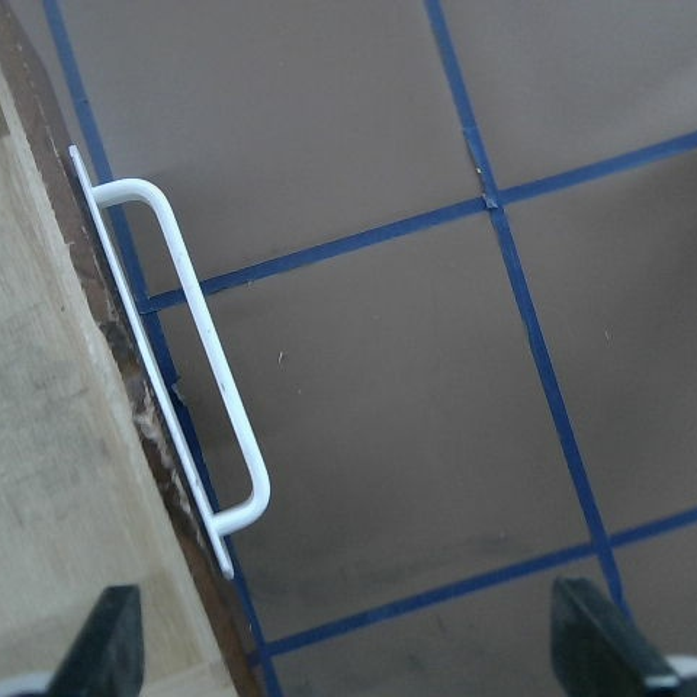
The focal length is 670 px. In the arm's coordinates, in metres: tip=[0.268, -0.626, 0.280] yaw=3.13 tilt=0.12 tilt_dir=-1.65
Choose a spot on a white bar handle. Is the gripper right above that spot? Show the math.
White bar handle: pixel (238, 516)
Spot straight below the gripper: (309, 448)
Offset right in the image ≈ -0.036 m
Offset up in the image ≈ -0.011 m
Image right, in the arm's axes = (cos(yaw), sin(yaw)) = (cos(3.13), sin(3.13)) = (-1.000, 0.012)
Image up, in the arm's axes = (-sin(yaw), cos(yaw)) = (-0.012, -1.000)
Move = offset right × image right + offset up × image up = -0.036 × (-1.000, 0.012) + (-0.011) × (-0.012, -1.000) = (0.036, 0.011) m
Target = tip + move = (0.268, -0.626) + (0.036, 0.011) = (0.304, -0.615) m
Distance to move = √(0.036² + 0.011²) = 0.038 m
Lined up (within 0.02 m)? 0.038 ≥ 0.02, so no
